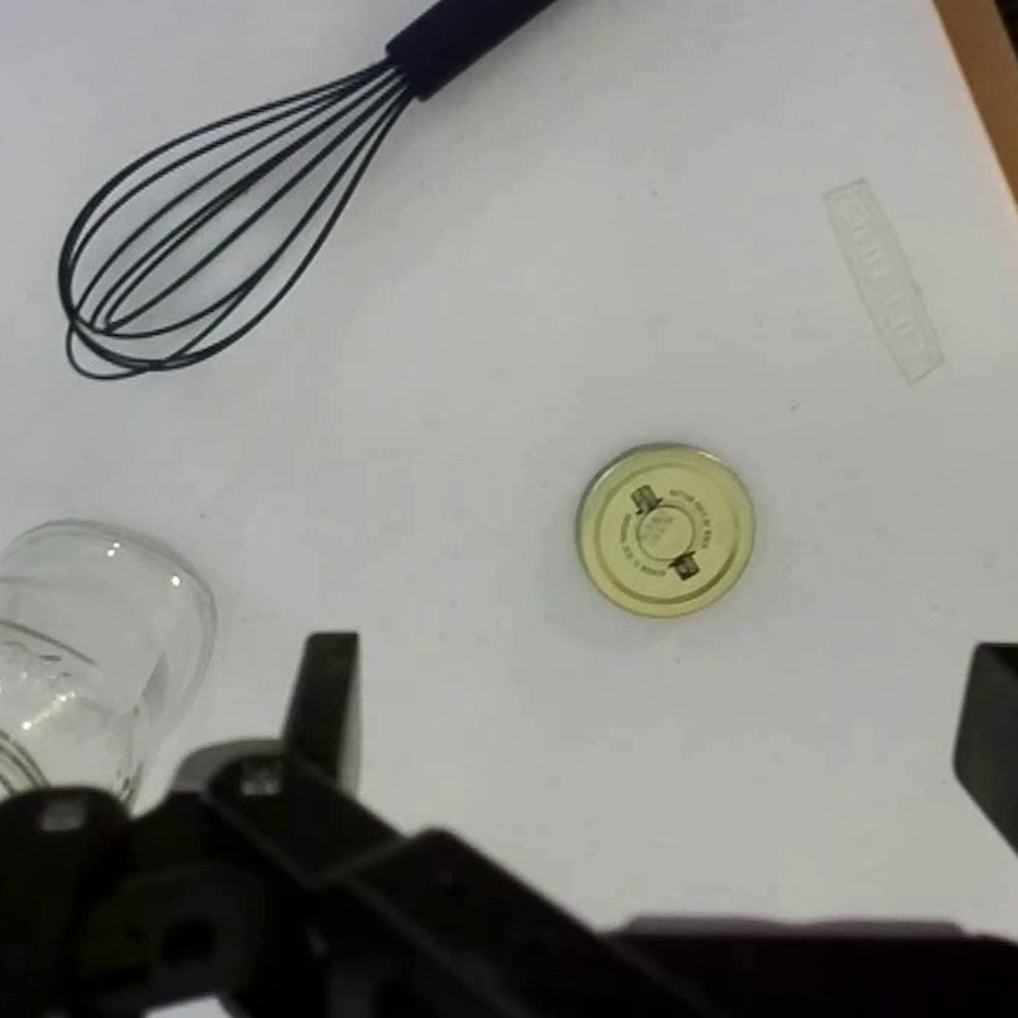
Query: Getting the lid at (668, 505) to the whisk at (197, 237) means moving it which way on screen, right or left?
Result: left
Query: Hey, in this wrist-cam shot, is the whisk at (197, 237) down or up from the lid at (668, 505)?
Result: up
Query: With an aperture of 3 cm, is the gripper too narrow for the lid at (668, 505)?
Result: yes
